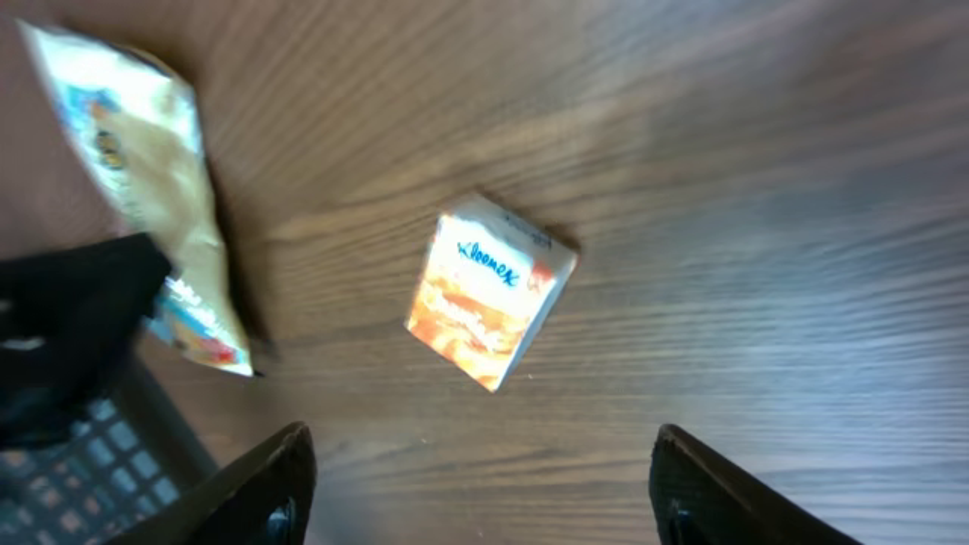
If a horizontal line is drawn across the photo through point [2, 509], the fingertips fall above it.
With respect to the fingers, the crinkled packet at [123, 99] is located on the left.
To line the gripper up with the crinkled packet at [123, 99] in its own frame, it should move 18 centimetres to the left and 5 centimetres up.
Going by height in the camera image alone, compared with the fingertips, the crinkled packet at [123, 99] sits higher.
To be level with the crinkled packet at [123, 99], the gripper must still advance 19 centimetres.
